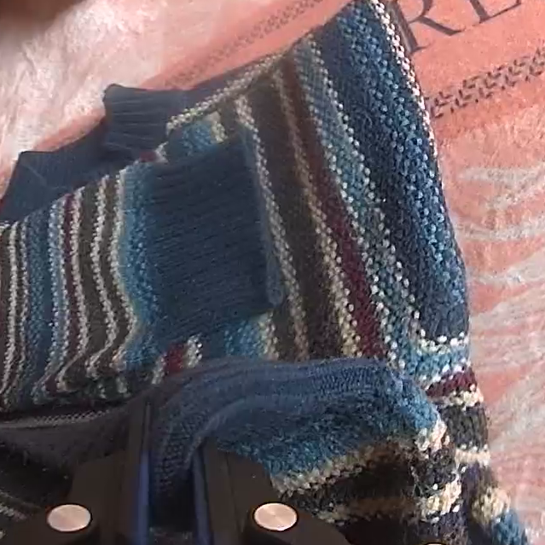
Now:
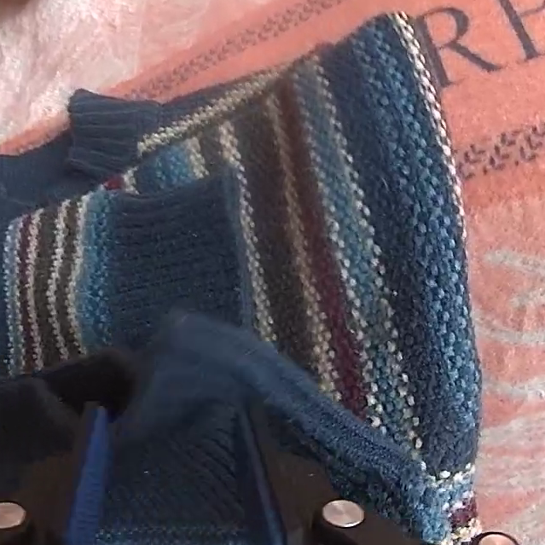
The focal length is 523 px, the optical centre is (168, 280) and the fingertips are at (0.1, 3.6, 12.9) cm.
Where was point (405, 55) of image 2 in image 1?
[378, 24]
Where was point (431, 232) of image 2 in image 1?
[407, 150]
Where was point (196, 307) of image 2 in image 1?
[224, 244]
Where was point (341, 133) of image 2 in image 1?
[332, 88]
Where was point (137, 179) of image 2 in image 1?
[167, 151]
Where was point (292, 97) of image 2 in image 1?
[293, 68]
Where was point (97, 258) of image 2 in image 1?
[135, 217]
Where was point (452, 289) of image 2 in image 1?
[429, 191]
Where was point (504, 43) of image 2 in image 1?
[461, 12]
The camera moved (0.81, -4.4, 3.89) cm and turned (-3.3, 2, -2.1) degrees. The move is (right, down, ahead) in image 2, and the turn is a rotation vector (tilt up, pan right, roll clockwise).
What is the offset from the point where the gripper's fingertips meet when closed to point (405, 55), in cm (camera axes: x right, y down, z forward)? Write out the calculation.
Match in image 1: (378, 24)
Lens distortion: too large to triangulate
Estimated depth ≈ 16.1 cm
Right of the camera ≈ 8.5 cm
Down from the camera ≈ -8.1 cm
From the fingertips = (right, down, depth) - fingertips = (8.5, -8.1, 16.1) - (0.1, 3.6, 12.9) = (8.4, -11.7, 3.2) cm
If I closed now, would that point be between the fingertips? no
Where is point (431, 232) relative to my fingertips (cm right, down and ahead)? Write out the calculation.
Match in image 1: (407, 150)
Lens distortion: too large to triangulate
Estimated depth ≈ 14.8 cm
Right of the camera ≈ 8.2 cm
Down from the camera ≈ -1.5 cm
From the fingertips = (right, down, depth) - fingertips = (8.2, -1.5, 14.8) - (0.1, 3.6, 12.9) = (8.1, -5.1, 1.9) cm
If I closed now, would that point be between the fingertips? no
